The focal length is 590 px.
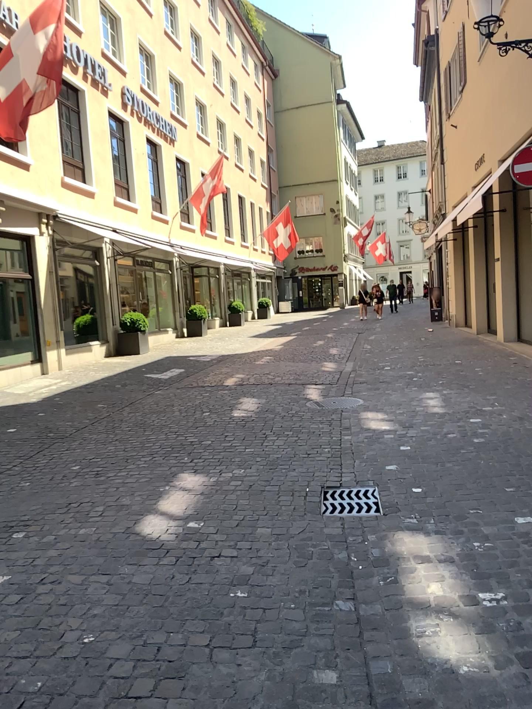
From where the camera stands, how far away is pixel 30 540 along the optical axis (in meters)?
3.42

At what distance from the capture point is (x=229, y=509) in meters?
3.75

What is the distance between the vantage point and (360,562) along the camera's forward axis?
116 inches

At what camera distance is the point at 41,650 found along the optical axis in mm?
2281

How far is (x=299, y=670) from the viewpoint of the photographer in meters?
2.11

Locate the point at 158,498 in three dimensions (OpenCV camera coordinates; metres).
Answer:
(-0.74, 0.99, 4.01)

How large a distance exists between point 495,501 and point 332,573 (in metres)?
1.33

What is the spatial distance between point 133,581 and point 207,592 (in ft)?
1.30

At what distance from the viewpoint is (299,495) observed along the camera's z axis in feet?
13.0

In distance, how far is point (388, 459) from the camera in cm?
464

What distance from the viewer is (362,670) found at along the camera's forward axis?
6.87ft

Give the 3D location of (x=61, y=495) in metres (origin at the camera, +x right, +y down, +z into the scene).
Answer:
(-1.45, 1.01, 4.17)

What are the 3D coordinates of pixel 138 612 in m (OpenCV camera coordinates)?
(-0.55, 1.11, 2.54)

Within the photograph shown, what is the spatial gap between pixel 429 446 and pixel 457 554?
1975 millimetres

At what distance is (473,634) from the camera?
7.39ft
